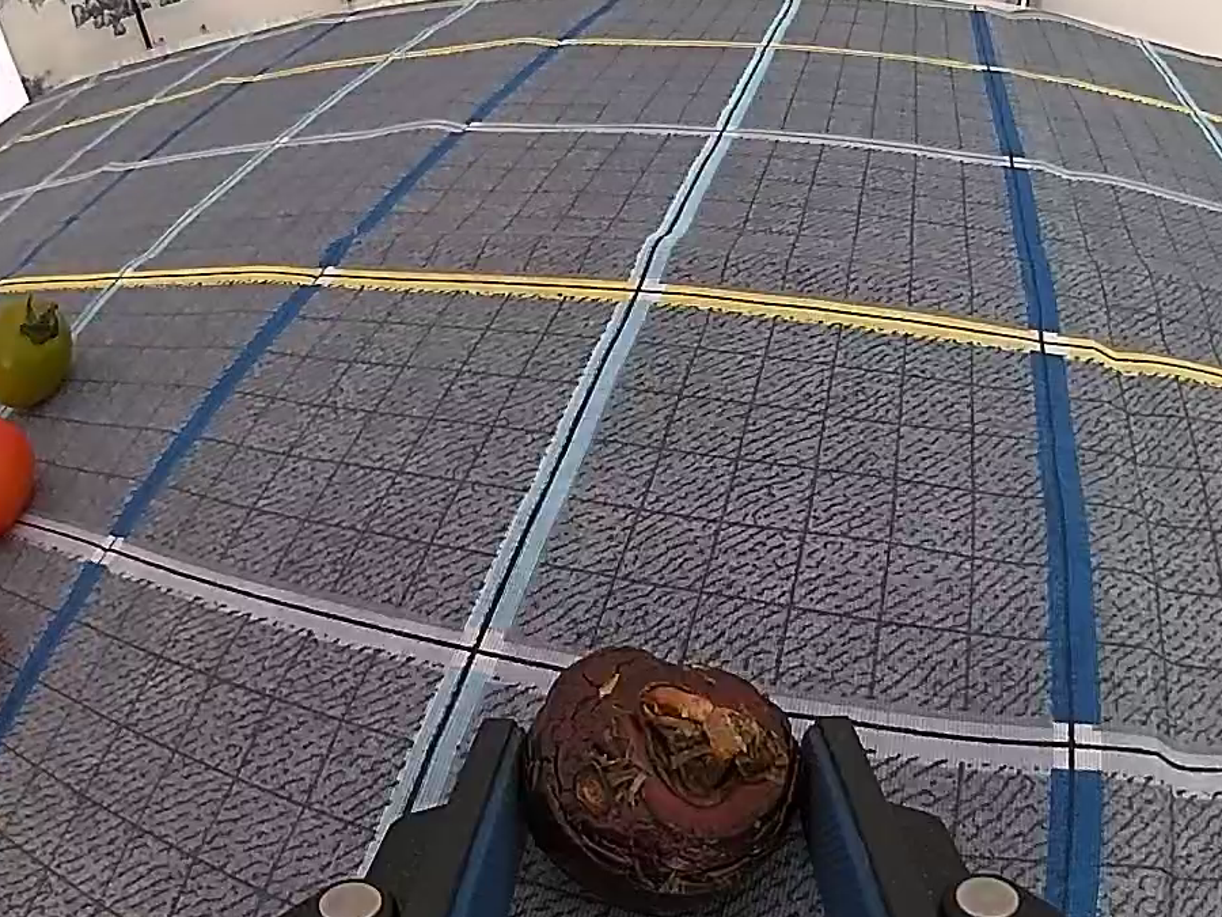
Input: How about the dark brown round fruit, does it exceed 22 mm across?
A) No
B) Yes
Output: B)
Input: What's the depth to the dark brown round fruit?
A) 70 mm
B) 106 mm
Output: B)
